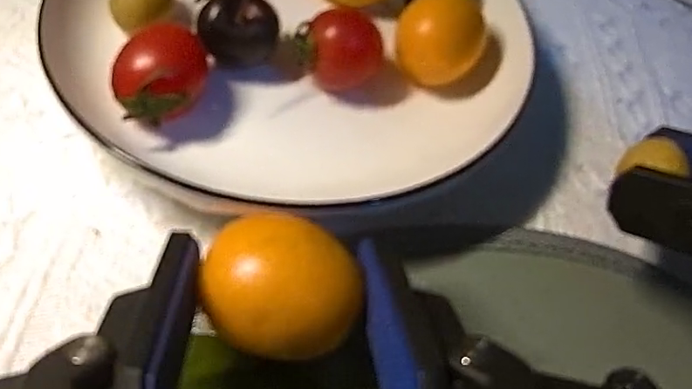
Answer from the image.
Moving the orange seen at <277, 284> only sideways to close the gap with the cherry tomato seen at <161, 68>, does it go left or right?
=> left
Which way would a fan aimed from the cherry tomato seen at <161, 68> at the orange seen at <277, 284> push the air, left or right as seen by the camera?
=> right
